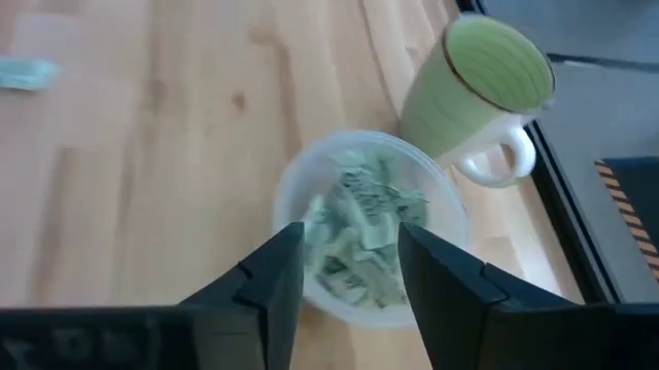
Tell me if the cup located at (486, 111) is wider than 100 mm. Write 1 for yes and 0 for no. 0
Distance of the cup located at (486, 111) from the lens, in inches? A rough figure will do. 8 in.
